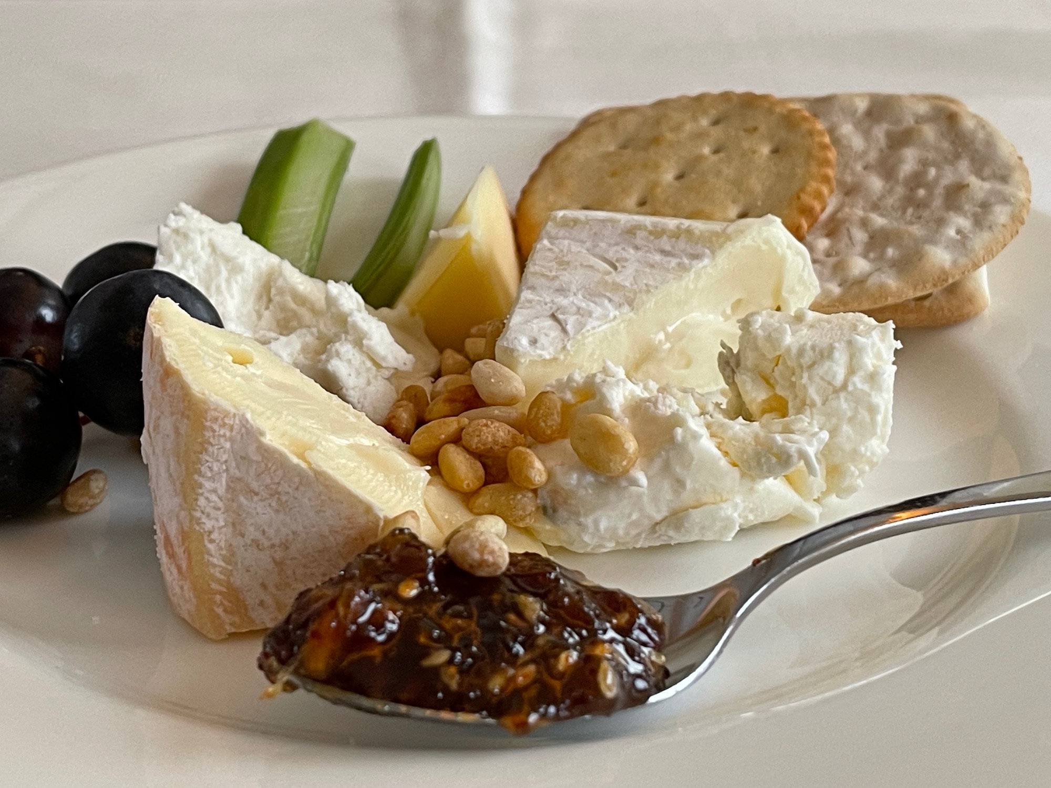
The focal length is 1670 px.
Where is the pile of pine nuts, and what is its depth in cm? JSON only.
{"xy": [498, 436], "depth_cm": 22.8}
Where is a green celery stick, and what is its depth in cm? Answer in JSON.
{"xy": [401, 230], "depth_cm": 29.7}
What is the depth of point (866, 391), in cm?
23.0
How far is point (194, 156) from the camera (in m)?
0.321
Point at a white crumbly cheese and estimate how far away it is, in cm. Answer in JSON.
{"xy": [729, 439], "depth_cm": 22.4}
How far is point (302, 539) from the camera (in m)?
0.210
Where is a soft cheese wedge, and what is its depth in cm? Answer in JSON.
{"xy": [258, 475], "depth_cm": 20.7}
